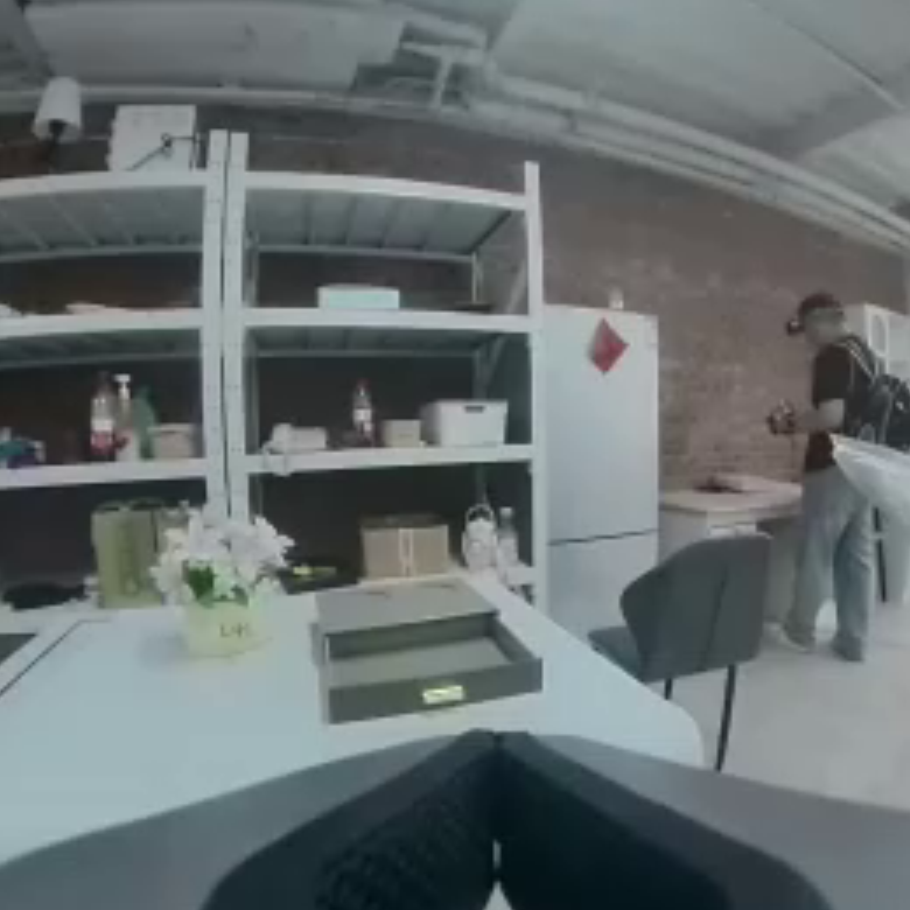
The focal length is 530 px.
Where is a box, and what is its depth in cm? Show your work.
Position in the image: (425, 649)
Endpoints: (320, 660), (511, 636)
Apparent size = √((511 − 320)² + (660 − 636)²) = 193 px
Actual size ≈ 25.4 cm
Depth = focal length × actual size / apparent size = 530 × 25.4 / 193 = 69.8 cm
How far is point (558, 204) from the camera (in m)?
2.450
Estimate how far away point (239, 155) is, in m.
1.351
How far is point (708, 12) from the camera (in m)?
1.740
